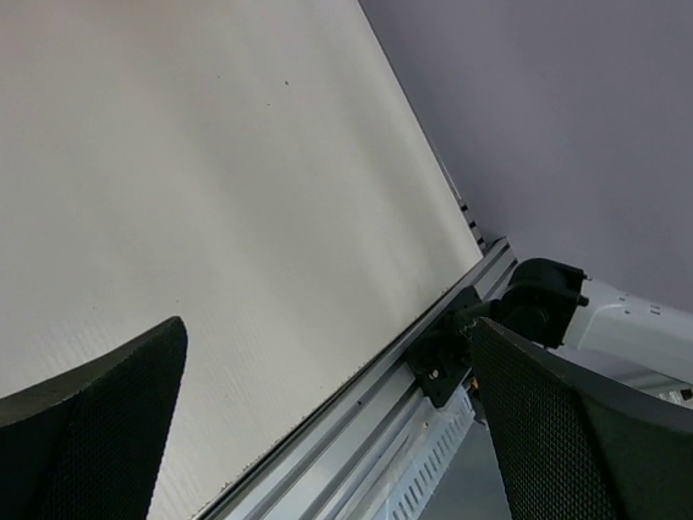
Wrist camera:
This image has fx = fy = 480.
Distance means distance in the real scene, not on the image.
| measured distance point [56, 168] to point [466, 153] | 25 inches. |
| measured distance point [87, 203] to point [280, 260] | 6 inches. |
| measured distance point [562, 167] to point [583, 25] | 8 inches. |
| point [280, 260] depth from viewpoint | 16 inches. |
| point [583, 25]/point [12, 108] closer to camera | Point [12, 108]. |
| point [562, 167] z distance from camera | 29 inches. |
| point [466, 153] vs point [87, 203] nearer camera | Point [87, 203]. |
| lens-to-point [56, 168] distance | 11 inches. |
